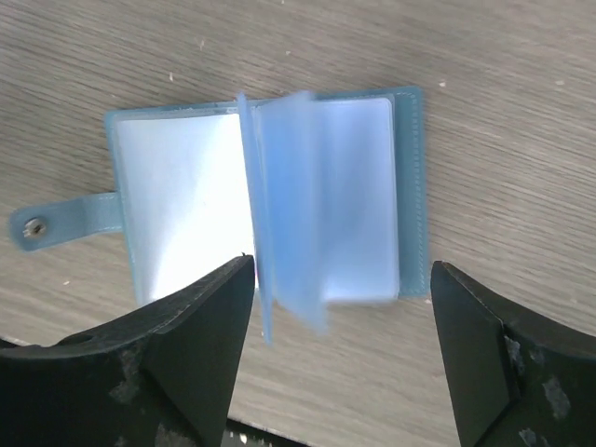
> Horizontal alignment with the blue card holder at (285, 176) requires moving which way, left or right?
Left.
> The blue card holder at (285, 176): how far in front of the fingers, along the direction the hand points?
55 mm.
